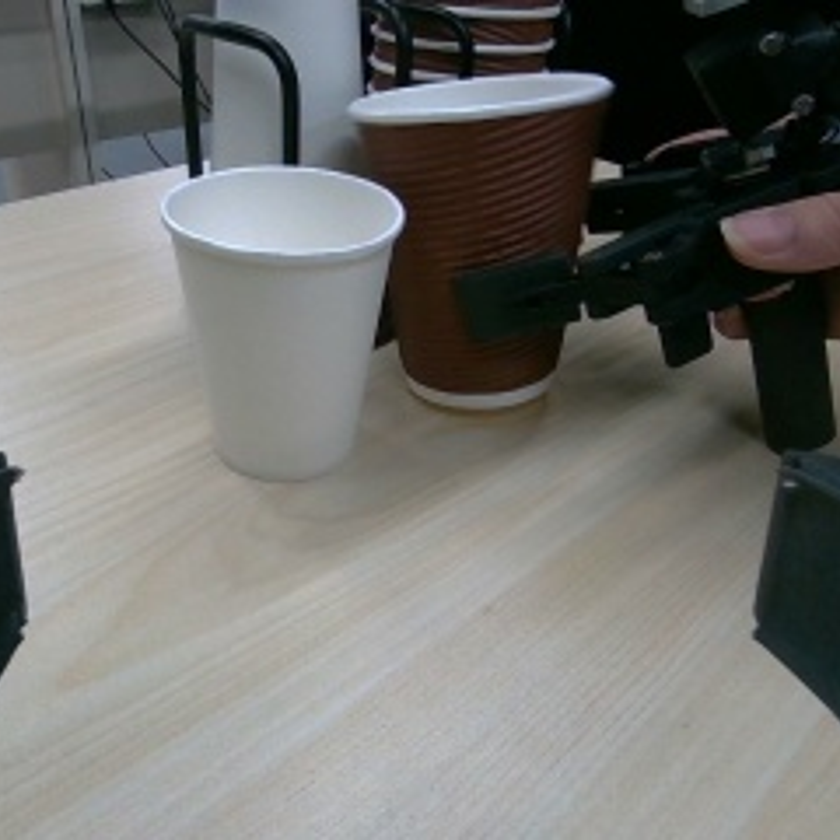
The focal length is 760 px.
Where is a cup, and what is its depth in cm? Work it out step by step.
Location: (285, 232)
Endpoints: (272, 167), (339, 460)
Apparent size = √((339 - 272)² + (460 - 167)²) = 301 px
Physical size ≈ 10.6 cm
Distance from the camera = focal length × physical size / apparent size = 760 × 10.6 / 301 = 26.8 cm
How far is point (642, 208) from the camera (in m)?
0.295
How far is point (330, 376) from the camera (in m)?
0.243
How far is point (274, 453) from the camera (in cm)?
26.2
